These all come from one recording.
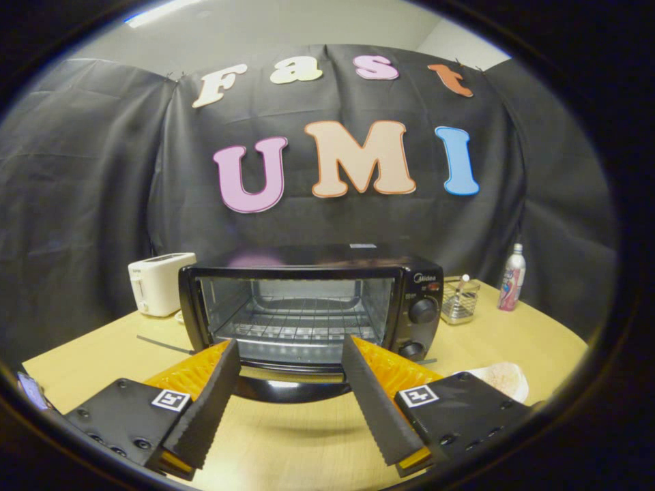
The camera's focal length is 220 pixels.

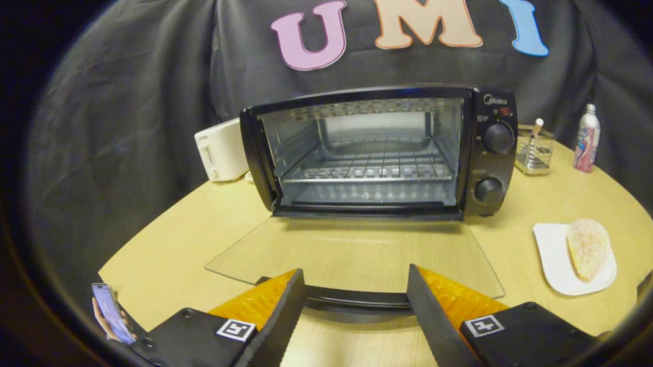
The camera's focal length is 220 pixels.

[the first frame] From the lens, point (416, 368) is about 0.09m away.
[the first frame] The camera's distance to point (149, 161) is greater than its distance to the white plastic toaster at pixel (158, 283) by 0.30m.
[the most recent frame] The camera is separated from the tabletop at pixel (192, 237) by 0.35m.
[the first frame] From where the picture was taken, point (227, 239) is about 0.79m away.
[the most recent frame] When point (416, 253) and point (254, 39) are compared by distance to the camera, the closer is point (416, 253).
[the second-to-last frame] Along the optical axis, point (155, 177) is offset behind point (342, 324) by 0.36m.
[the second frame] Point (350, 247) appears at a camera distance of 0.27m.
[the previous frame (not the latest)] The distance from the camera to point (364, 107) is 0.68m.
